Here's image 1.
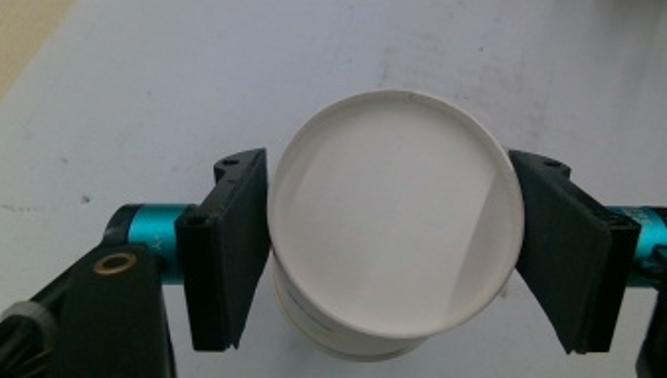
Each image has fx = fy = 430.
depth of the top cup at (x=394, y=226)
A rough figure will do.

around 9 cm

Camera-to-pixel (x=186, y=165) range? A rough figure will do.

around 29 cm

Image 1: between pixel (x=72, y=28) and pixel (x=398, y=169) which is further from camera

pixel (x=72, y=28)

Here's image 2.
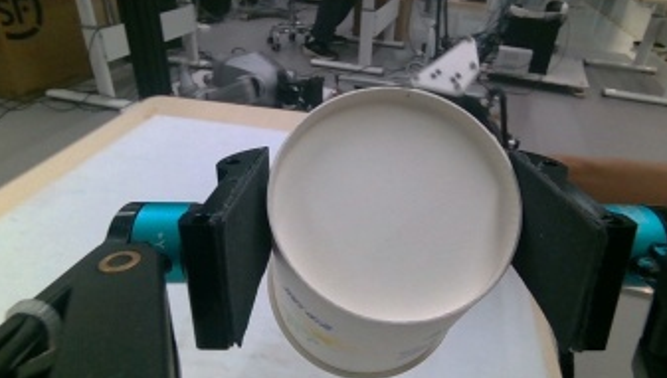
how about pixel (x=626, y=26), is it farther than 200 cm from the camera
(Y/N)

Y

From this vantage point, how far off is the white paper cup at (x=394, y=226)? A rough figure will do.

around 9 cm

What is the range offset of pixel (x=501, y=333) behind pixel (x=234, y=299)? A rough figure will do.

around 25 cm

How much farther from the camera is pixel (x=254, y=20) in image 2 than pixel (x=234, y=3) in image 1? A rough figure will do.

336 cm

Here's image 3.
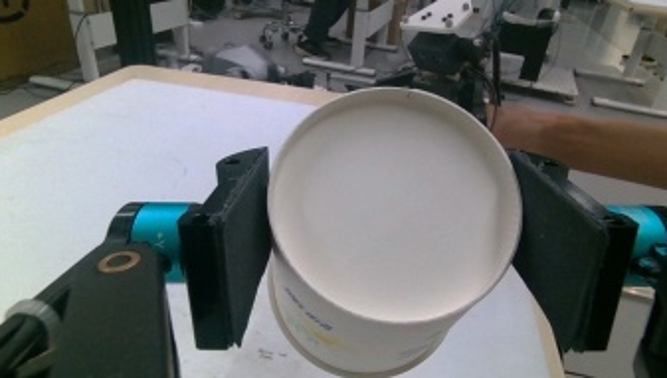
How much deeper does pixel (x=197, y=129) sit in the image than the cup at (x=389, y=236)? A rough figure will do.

around 40 cm

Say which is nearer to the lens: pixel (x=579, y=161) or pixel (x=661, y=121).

pixel (x=579, y=161)

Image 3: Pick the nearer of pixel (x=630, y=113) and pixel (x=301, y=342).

pixel (x=301, y=342)

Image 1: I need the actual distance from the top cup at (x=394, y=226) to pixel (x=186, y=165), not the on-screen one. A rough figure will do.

around 23 cm

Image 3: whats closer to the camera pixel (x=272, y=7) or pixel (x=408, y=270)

pixel (x=408, y=270)

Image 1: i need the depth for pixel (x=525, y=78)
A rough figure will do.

around 32 cm

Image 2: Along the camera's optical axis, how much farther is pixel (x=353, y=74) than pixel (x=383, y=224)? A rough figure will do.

around 258 cm

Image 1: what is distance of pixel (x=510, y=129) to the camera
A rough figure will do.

around 30 cm

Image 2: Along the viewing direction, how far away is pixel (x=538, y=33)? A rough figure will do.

around 240 cm

